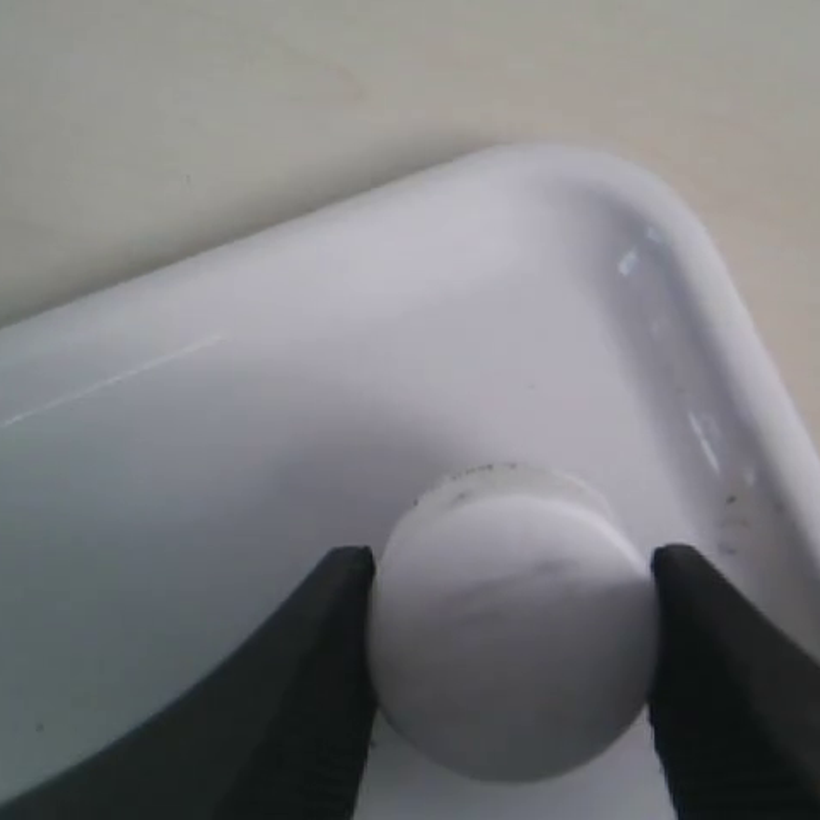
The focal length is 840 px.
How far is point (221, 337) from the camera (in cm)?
15.3
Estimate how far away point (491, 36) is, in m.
0.166
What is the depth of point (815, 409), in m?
0.139
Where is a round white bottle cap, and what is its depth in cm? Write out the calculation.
Pixel: (513, 639)
Opposite edges: (513, 465), (513, 779)
Apparent span = 779 - 465 = 314 px
True span ~ 3.6 cm
Depth = focal length * true span / apparent span = 840 * 3.6 / 314 = 9.6 cm
